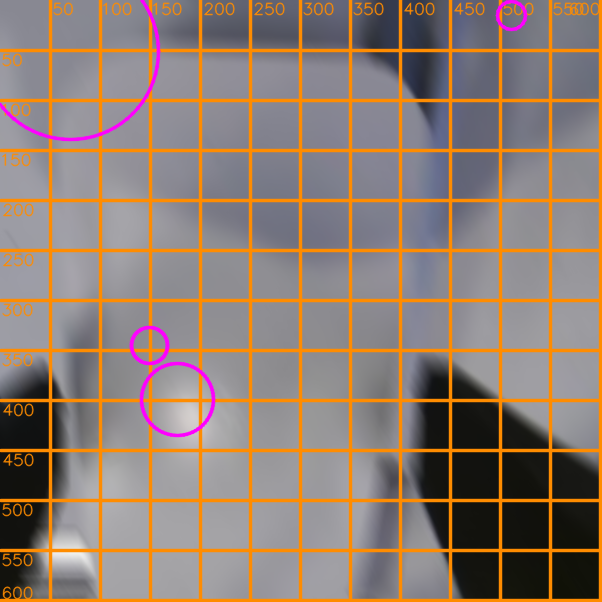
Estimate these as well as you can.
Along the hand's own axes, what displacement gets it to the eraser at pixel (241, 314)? right by 0.1 cm, up by 2.2 cm and back by 0.3 cm
